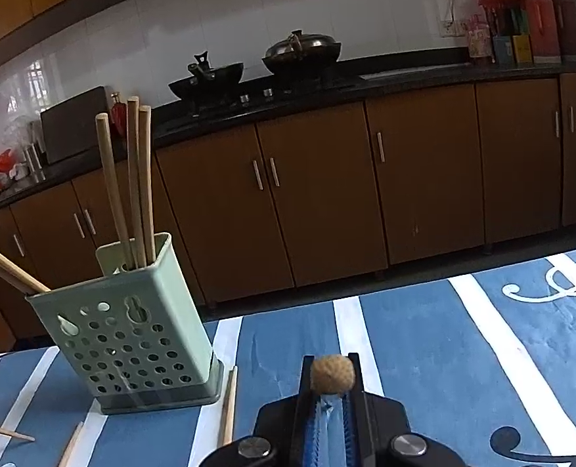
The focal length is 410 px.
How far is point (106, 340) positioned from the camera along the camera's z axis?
1.000 ft

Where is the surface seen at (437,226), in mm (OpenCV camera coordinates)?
(576, -32, 1497)

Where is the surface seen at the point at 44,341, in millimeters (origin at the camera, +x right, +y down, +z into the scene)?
(-1257, 513, 1745)

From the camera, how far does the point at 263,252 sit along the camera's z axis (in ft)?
5.10

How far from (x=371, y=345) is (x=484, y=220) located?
1335 mm

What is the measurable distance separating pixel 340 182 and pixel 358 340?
43.69 inches

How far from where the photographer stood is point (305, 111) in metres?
1.34

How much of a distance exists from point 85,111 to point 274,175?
3.751 ft

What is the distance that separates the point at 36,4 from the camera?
1319 millimetres

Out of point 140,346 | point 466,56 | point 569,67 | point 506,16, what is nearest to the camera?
point 140,346

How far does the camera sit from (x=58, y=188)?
1.44 m

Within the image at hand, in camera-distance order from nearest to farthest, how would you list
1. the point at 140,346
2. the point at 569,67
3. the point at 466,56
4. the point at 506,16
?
the point at 140,346 < the point at 569,67 < the point at 506,16 < the point at 466,56

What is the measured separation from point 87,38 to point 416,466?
7.390 ft

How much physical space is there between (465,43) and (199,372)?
198.8cm

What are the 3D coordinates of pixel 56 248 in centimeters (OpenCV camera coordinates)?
(-99.9, 4.6, 153.9)

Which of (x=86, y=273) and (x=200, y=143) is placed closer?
(x=200, y=143)

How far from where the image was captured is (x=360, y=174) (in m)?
1.42

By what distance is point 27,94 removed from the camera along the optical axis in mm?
1835

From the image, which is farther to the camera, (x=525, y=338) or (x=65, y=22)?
(x=65, y=22)

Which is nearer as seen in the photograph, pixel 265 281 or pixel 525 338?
pixel 525 338

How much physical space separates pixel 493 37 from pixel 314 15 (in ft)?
2.75

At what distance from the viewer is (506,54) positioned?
154.7cm

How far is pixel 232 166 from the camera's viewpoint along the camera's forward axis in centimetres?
142.0
